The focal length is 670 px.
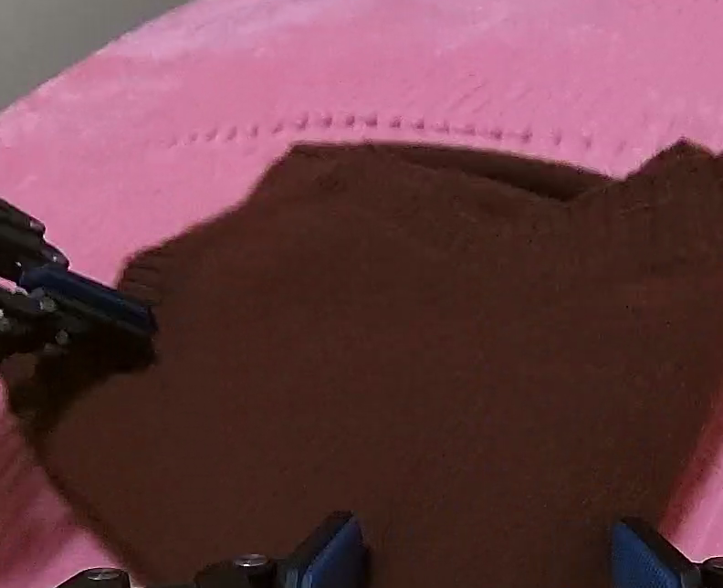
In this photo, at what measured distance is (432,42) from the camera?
20.82 inches

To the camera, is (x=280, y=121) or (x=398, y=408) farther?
(x=280, y=121)

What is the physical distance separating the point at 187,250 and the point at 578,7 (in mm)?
424

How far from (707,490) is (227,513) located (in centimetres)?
13.5

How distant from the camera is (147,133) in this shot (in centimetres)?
53.1

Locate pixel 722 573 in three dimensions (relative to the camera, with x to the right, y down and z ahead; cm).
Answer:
(5.0, 3.9, 8.0)

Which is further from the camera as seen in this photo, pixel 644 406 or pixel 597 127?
pixel 597 127

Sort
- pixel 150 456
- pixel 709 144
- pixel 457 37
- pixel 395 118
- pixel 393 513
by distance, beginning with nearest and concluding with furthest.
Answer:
pixel 393 513
pixel 150 456
pixel 709 144
pixel 395 118
pixel 457 37

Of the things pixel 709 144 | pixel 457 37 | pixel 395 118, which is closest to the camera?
pixel 709 144

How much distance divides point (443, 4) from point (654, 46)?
0.797 feet

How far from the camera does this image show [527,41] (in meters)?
0.491

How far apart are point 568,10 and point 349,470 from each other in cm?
50.2

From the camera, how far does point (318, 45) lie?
1.946 feet

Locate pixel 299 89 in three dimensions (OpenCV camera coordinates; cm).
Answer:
(-5.1, -15.8, 51.3)

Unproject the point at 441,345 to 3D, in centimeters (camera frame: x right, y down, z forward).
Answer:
(2.3, 1.5, 19.3)

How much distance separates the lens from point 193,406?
0.737 ft

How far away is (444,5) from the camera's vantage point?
614mm

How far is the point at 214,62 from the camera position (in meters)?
0.639

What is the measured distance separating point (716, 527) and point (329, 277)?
159 millimetres

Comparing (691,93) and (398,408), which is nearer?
(398,408)

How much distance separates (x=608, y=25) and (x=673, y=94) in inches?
5.83

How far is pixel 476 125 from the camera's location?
0.388m

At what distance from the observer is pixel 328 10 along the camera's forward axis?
2.269 feet
